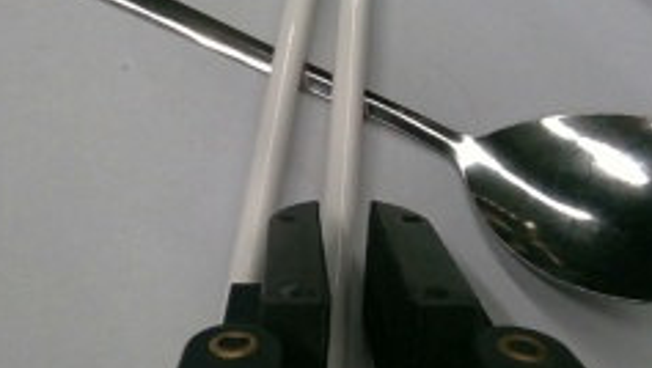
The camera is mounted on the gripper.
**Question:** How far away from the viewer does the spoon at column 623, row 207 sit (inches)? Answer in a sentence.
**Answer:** The spoon at column 623, row 207 has a depth from the camera of 4.0 inches.

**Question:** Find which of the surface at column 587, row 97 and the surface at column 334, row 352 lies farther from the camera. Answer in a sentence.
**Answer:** Between the surface at column 587, row 97 and the surface at column 334, row 352, the greater distance from the camera belongs to the surface at column 587, row 97.

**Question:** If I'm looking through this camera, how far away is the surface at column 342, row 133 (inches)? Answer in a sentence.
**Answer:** In this image, the depth of the surface at column 342, row 133 is roughly 4.8 inches.

